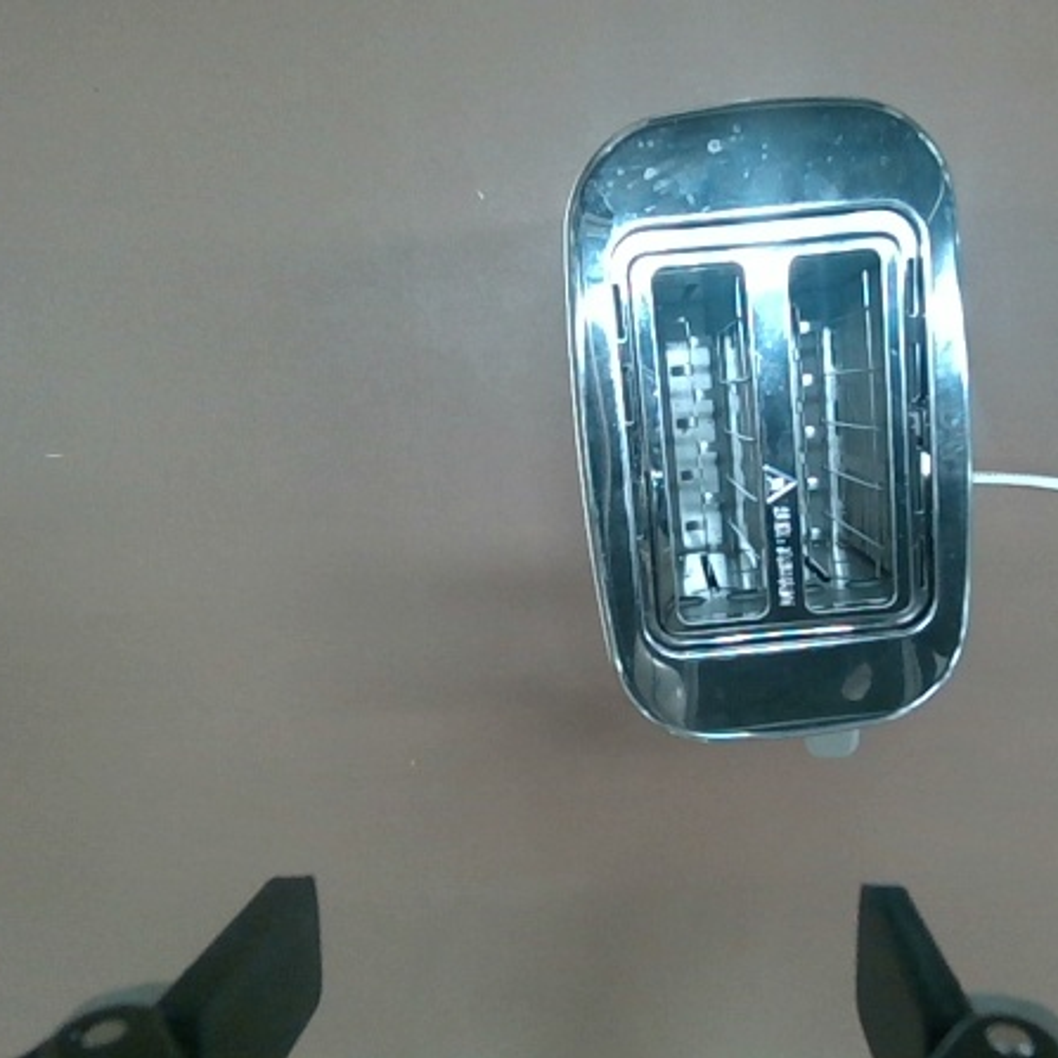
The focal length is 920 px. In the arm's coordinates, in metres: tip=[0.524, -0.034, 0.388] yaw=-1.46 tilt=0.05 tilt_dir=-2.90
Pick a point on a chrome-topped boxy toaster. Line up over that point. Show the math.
Chrome-topped boxy toaster: pixel (763, 294)
Spot straight below the gripper: (622, 634)
Gap right in the image ~ 0.057 m
Gap up in the image ~ 0.133 m
Image right, in the arm's axes = (cos(yaw), sin(yaw)) = (cos(-1.46), sin(-1.46)) = (0.111, -0.994)
Image up, in the arm's axes = (-sin(yaw), cos(yaw)) = (0.994, 0.111)
Move = gap right * image right + gap up * image up = 0.057 * (0.111, -0.994) + 0.133 * (0.994, 0.111) = (0.139, -0.042) m
Target = tip + move = (0.524, -0.034) + (0.139, -0.042) = (0.663, -0.076) m
Length of the move = sqrt(0.139**2 + (-0.042)**2) = 0.145 m
Already lined up (within 0.02 m)? 0.145 >= 0.02, so no
